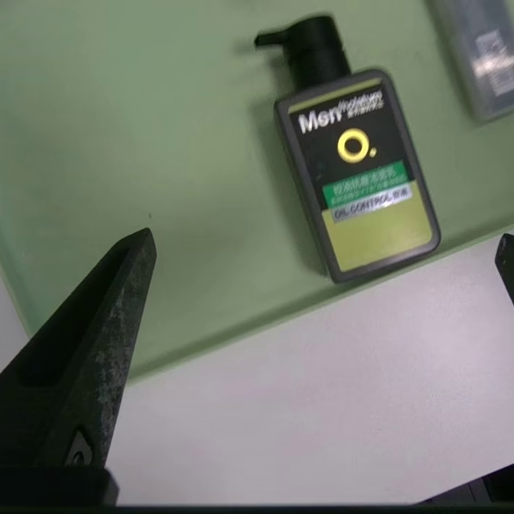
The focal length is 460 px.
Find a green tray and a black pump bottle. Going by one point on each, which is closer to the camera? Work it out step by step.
Green tray: at (46, 142), depth ≈ 26.6 cm
Black pump bottle: at (358, 168), depth ≈ 23.6 cm
Depths: 23.6 < 26.6
Closer: black pump bottle
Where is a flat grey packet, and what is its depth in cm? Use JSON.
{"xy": [487, 63], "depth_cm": 25.6}
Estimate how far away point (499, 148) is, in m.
0.275
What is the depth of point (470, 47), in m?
0.256
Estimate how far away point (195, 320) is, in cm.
27.5
